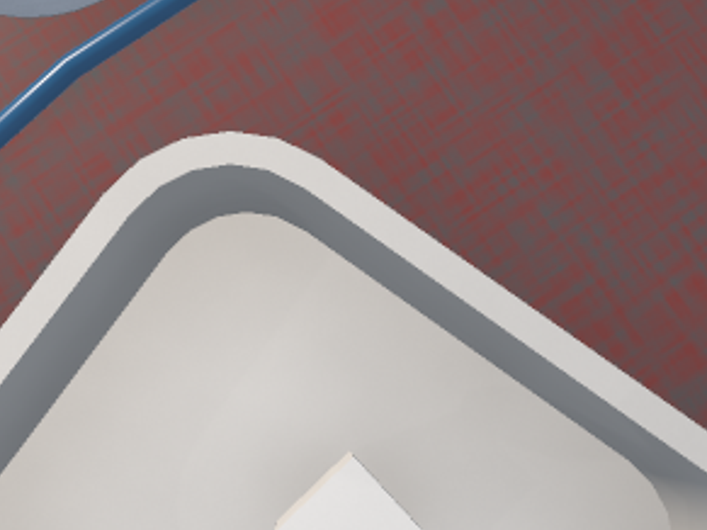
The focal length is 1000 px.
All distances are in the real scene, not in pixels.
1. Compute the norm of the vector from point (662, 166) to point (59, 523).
0.166 m.
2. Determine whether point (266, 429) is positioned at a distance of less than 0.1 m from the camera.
No.
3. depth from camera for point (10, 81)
0.242 m.
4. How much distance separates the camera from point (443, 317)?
0.220 m.
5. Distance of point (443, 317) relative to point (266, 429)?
0.049 m.
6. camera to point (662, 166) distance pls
0.246 m.
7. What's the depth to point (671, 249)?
0.243 m.
